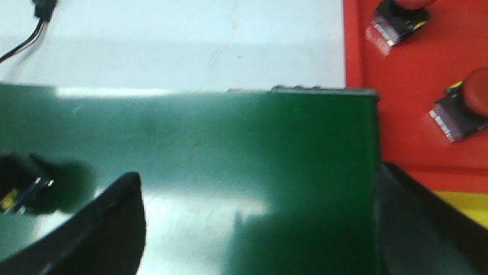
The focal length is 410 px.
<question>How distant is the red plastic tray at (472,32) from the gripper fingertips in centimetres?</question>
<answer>34.2</answer>
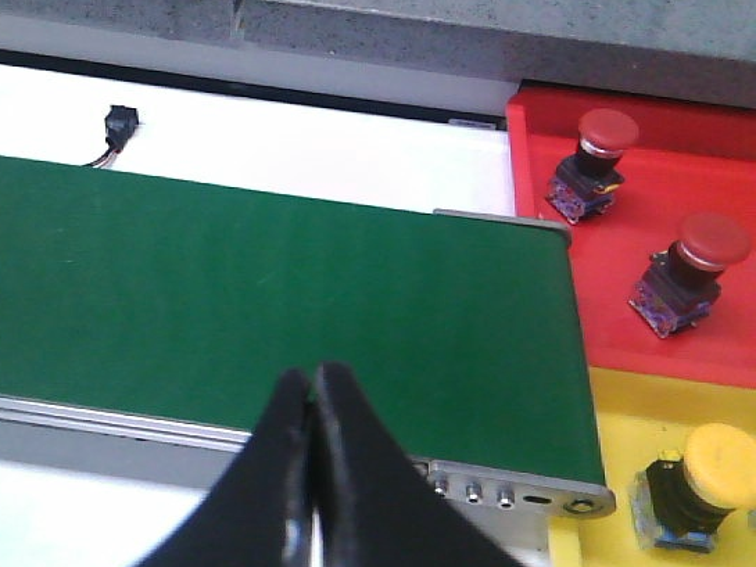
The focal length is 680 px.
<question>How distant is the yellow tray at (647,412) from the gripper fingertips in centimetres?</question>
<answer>33.6</answer>
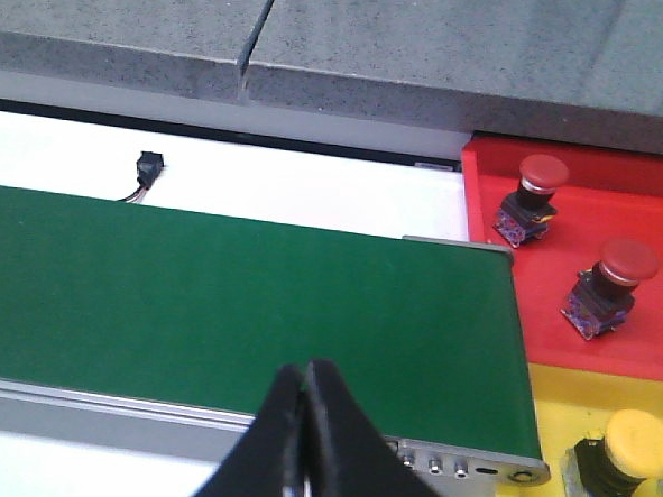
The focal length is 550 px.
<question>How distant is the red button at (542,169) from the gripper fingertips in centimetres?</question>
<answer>38.8</answer>
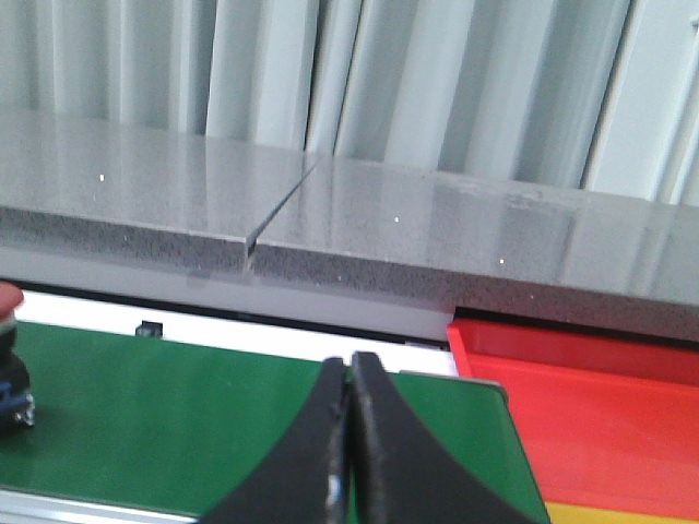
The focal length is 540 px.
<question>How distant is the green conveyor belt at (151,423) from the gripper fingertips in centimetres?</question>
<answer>23.2</answer>
